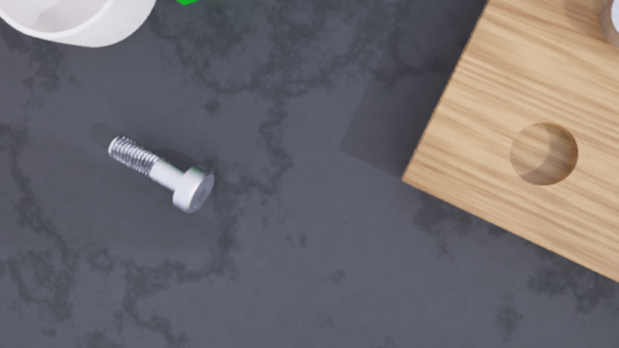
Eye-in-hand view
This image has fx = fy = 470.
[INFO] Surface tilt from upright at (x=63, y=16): 90 degrees
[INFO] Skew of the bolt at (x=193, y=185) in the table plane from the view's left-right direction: 27 degrees
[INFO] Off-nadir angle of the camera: 12 degrees
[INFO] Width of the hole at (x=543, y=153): 2cm
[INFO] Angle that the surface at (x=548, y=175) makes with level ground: 1 degree
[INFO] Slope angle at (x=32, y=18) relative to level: 85 degrees
